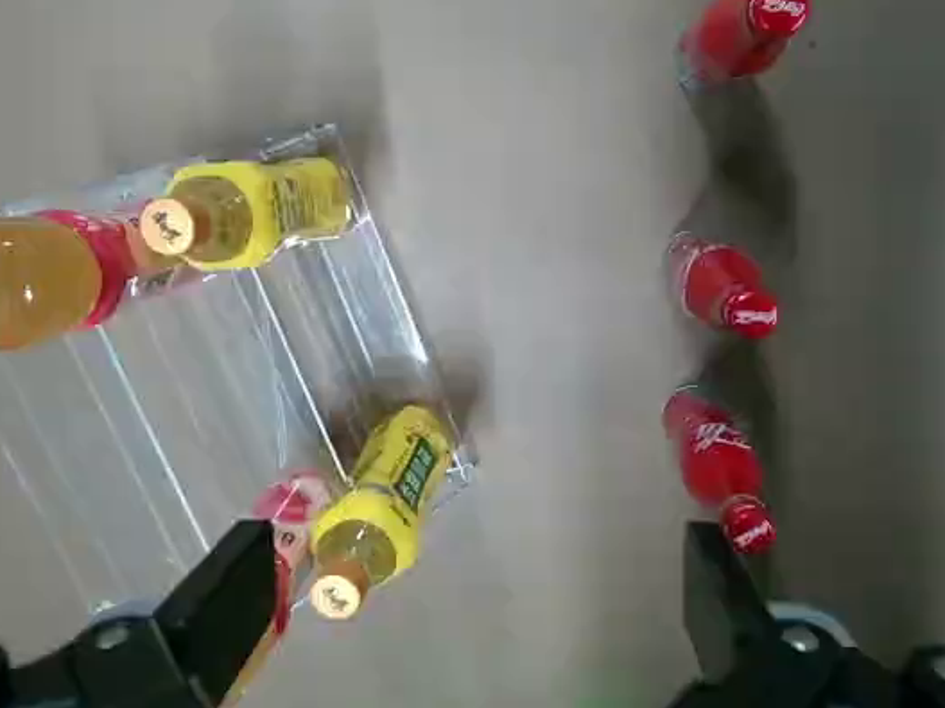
Operator: If a scanner moves across this frame right to left, which of the red cap at [779, 4] or the orange-filled bottle at [29, 278] gets scanned earlier?
Robot: the red cap
Operator: Taking horizontal pixel position as a number rising toward the right, does the orange-filled bottle at [29, 278] score higher than the red cap at [779, 4]?
Robot: no
